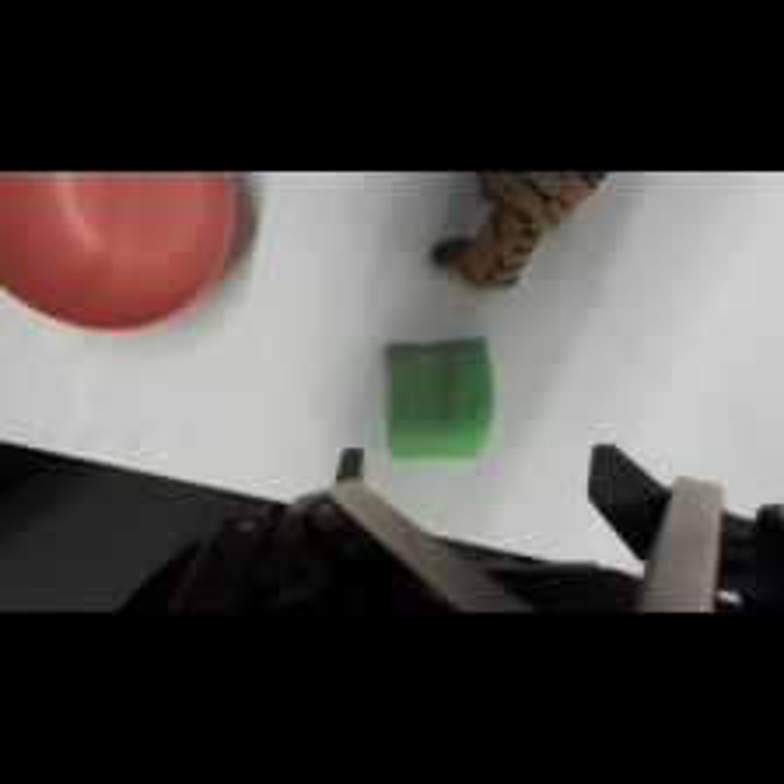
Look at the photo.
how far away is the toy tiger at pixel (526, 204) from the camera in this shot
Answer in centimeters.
Roughly 24 centimeters.
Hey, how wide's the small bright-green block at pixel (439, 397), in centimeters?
Roughly 8 centimeters.
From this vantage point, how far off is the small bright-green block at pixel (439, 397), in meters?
I'd say 0.31 meters.
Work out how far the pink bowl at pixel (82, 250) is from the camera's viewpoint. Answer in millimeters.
Approximately 298 millimeters.
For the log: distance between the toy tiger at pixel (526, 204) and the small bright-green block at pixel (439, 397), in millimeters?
Roughly 137 millimeters.
